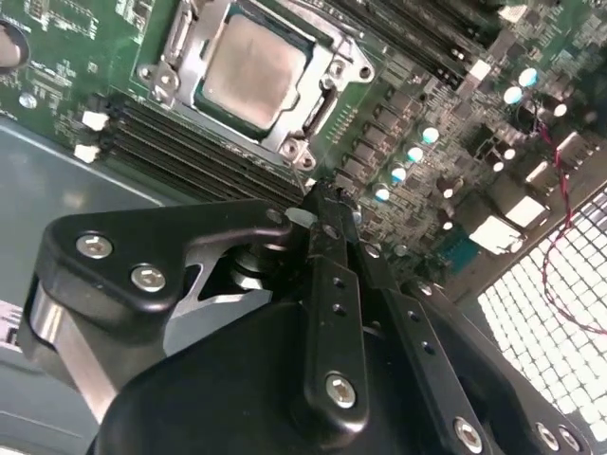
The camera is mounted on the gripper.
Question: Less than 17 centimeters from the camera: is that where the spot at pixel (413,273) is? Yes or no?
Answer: no

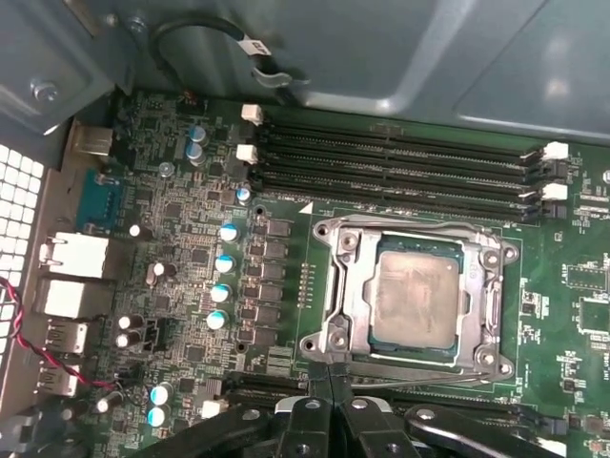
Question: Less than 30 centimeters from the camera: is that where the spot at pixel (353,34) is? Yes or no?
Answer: yes

